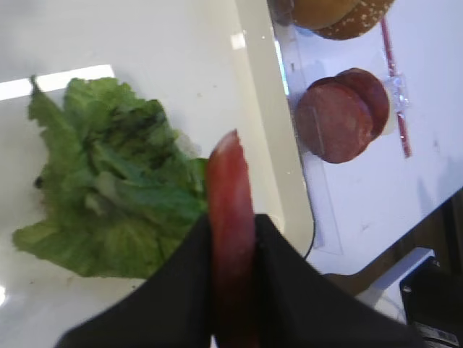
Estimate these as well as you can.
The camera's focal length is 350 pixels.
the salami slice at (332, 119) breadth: 62 millimetres
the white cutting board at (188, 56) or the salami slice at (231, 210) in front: the salami slice
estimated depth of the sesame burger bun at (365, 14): 261 millimetres
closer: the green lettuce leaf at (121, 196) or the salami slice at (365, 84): the green lettuce leaf
